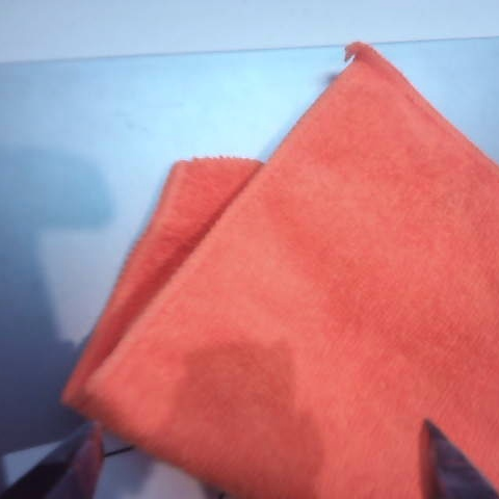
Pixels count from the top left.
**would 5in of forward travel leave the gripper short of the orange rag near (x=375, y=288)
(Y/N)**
N.

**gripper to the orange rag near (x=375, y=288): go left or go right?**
Right.

